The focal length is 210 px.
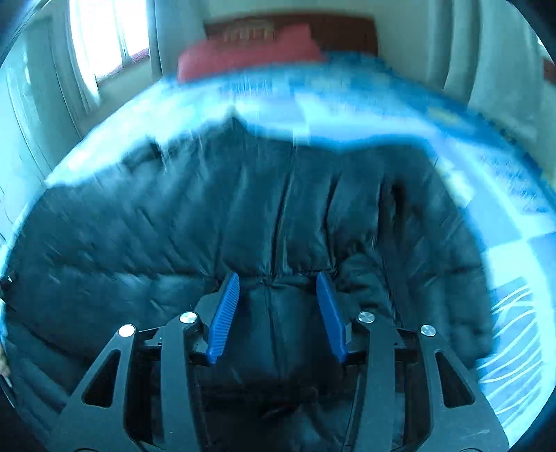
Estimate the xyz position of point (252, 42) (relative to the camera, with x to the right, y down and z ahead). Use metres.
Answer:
(-0.132, -0.928, 0.783)

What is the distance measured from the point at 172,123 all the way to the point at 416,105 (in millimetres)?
547

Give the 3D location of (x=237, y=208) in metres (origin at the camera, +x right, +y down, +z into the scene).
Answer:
(-0.030, -0.012, 0.154)

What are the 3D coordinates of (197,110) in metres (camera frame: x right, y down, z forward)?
(-0.185, -0.261, 0.413)

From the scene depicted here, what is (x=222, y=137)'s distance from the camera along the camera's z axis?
0.742 feet

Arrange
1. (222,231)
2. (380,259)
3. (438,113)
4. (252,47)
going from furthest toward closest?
(252,47) → (438,113) → (222,231) → (380,259)

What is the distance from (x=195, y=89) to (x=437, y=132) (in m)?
0.74

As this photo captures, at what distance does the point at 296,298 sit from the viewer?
0.11 metres

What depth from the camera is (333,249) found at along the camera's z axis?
0.408ft

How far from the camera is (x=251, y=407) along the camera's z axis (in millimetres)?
77

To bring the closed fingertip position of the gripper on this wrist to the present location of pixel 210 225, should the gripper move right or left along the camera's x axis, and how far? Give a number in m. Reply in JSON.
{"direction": "left", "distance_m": 0.050}

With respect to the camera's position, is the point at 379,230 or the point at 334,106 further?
the point at 334,106

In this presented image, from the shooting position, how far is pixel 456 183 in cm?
18.6

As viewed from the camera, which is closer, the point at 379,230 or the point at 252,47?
the point at 379,230

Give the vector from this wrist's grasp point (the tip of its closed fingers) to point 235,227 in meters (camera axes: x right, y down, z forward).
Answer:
(-0.031, -0.035, 0.014)

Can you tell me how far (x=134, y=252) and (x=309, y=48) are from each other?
1.16 m

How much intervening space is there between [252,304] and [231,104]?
430 mm

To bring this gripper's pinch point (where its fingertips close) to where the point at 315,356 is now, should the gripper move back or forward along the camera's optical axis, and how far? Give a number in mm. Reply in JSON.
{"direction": "back", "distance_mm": 39}

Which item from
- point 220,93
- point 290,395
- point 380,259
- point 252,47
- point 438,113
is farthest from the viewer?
point 252,47

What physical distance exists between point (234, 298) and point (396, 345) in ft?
0.25

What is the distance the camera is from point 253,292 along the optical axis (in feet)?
0.38

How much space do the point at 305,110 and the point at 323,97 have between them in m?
0.09

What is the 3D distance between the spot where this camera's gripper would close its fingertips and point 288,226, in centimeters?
3.7

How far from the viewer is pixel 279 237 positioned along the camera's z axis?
13.4 centimetres

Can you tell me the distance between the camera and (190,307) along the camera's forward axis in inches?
4.40

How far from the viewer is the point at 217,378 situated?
8.6cm

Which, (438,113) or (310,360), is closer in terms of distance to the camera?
(310,360)
